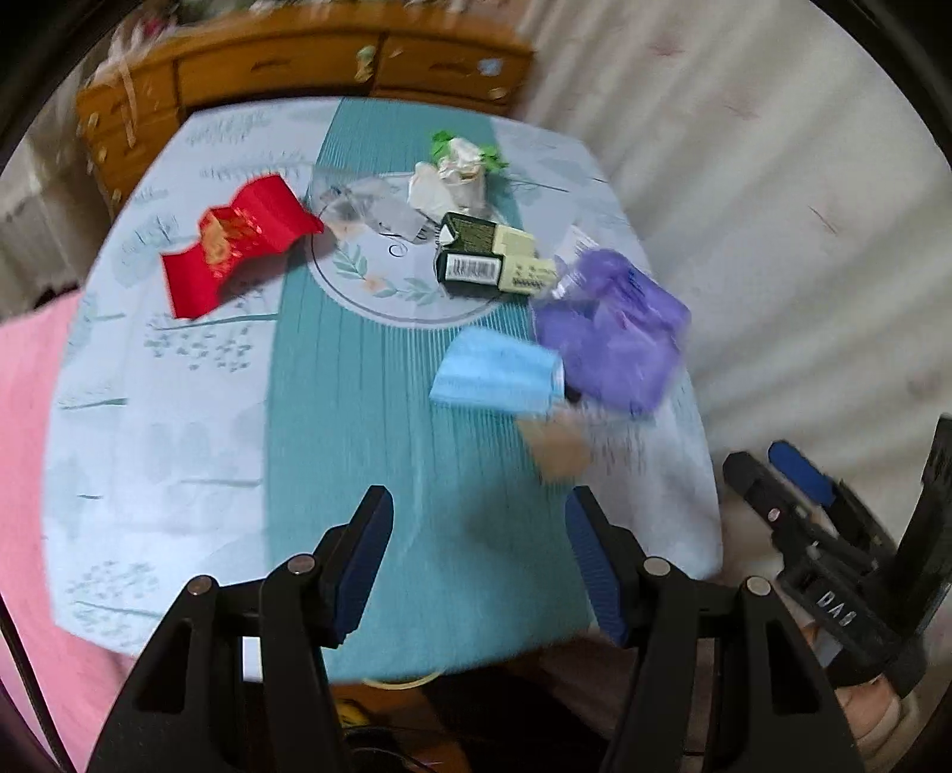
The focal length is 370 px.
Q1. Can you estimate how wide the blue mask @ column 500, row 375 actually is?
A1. about 5.7 cm

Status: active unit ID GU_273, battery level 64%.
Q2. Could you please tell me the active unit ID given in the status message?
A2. GU_273

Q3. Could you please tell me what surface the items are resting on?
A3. They are resting on a table covered with a pale, patterned cloth that has a teal band down the middle.

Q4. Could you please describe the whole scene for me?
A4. A black gripper reaches over a cloth-covered table scattered with assorted items, including a crumpled red wrapper, a small dark green and yellow box, a light blue face mask and a purple plastic bag. There is also some clear plastic and crumpled white material near the back. A wooden piece of furniture with drawers stands behind the table, and a pale curtain hangs to the right.

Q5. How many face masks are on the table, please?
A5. One face mask.

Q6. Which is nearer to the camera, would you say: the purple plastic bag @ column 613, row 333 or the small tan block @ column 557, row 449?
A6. the small tan block

